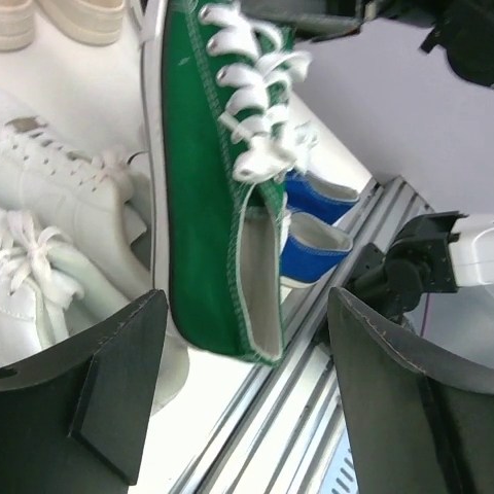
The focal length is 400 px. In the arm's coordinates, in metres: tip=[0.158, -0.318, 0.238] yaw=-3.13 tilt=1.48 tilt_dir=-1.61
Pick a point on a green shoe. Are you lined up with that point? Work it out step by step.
Green shoe: pixel (222, 139)
Where the gripper would land, going straight down: (105, 410)
Offset right in the picture ≈ -0.009 m, ignoring height (the point only appears right of the landing spot because of the viewpoint)
Offset up in the picture ≈ 0.090 m
Picture right, in the arm's axes = (cos(yaw), sin(yaw)) = (cos(-3.13), sin(-3.13)) = (-1.000, -0.012)
Picture up, in the arm's axes = (-sin(yaw), cos(yaw)) = (0.012, -1.000)
Move = offset right * picture right + offset up * picture up = -0.009 * (-1.000, -0.012) + 0.090 * (0.012, -1.000) = (0.010, -0.090) m
Goal = tip + move = (0.158, -0.318) + (0.010, -0.090) = (0.168, -0.408) m
Distance to move = sqrt(0.010^2 + (-0.090)^2) = 0.091 m
Lined up (within 0.02 m)? 0.091 >= 0.02, so no
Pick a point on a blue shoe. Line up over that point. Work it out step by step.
Blue shoe: pixel (316, 246)
Where the gripper would land, going straight down: (105, 410)
Offset right in the picture ≈ 0.186 m
Offset up in the picture ≈ 0.187 m
Picture right, in the arm's axes = (cos(yaw), sin(yaw)) = (cos(-3.13), sin(-3.13)) = (-1.000, -0.012)
Picture up, in the arm's axes = (-sin(yaw), cos(yaw)) = (0.012, -1.000)
Move = offset right * picture right + offset up * picture up = 0.186 * (-1.000, -0.012) + 0.187 * (0.012, -1.000) = (-0.184, -0.189) m
Goal = tip + move = (0.158, -0.318) + (-0.184, -0.189) = (-0.026, -0.507) m
Distance to move = sqrt((-0.184)^2 + (-0.189)^2) = 0.264 m
Lined up already (within 0.02 m)? 0.264 >= 0.02, so no
